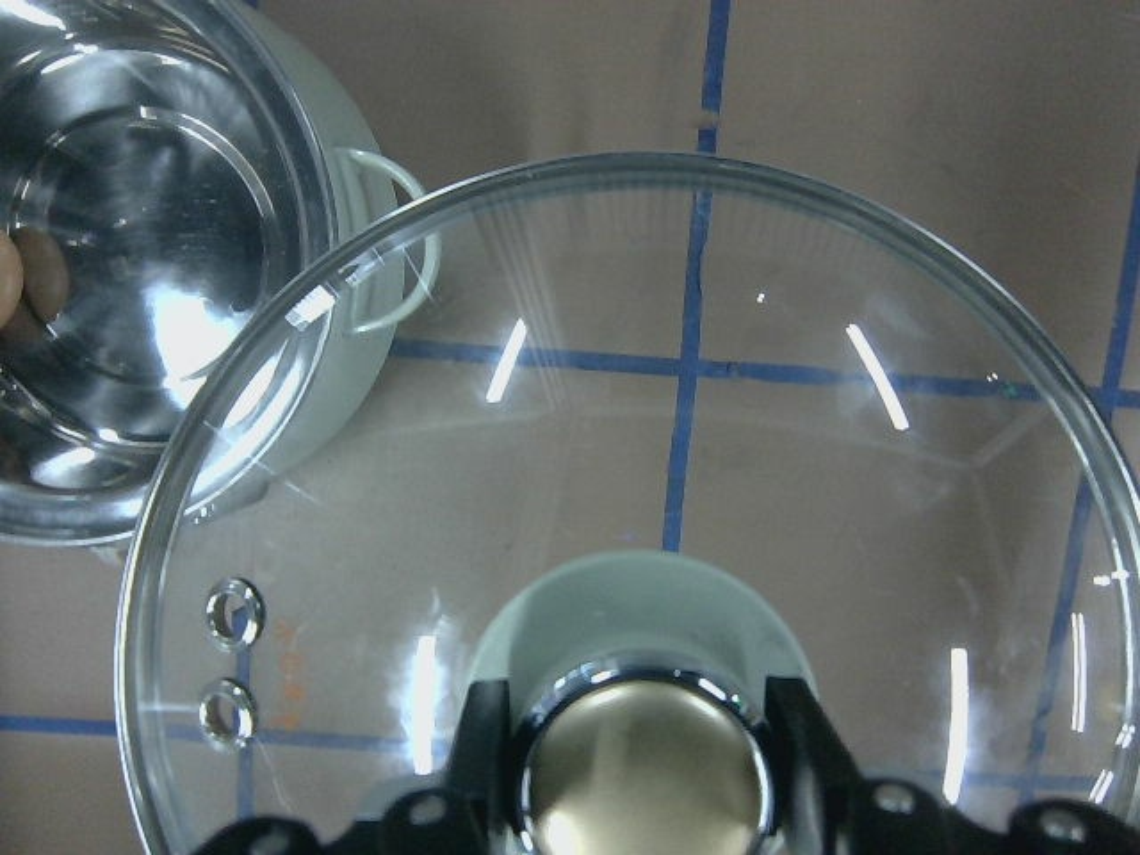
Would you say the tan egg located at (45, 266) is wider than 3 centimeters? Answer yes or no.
no
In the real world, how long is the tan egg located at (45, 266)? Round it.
4 centimeters
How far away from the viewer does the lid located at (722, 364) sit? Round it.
45 centimeters
